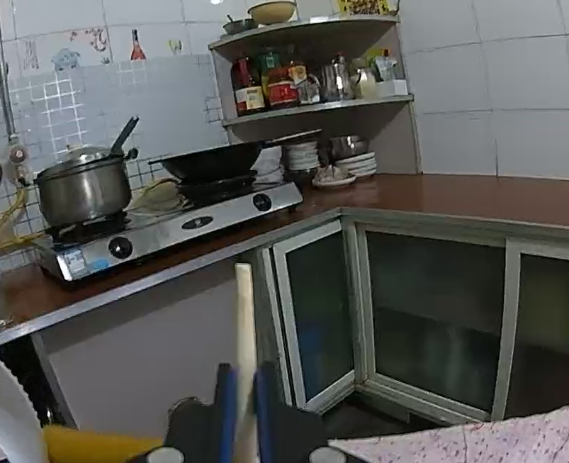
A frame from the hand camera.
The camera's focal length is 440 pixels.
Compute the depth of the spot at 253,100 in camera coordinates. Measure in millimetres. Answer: about 1659 millimetres
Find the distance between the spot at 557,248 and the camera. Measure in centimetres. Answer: about 83.2 centimetres
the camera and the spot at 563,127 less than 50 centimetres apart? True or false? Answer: false
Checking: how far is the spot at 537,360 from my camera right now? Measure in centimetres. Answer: about 95.0 centimetres
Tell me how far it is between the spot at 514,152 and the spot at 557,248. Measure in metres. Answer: about 0.685 metres
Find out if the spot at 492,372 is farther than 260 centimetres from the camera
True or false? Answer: false
